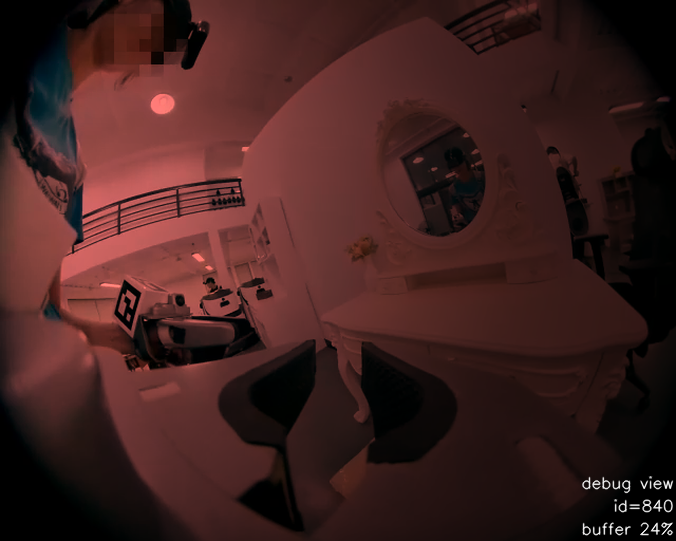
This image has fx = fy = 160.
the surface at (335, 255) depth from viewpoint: 1.22 m
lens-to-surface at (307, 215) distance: 1.37 m
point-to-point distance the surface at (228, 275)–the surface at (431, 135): 3.77 m
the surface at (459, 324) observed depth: 0.32 m
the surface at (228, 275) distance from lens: 3.01 m
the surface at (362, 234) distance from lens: 0.95 m
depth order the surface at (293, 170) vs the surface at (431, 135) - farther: the surface at (293, 170)
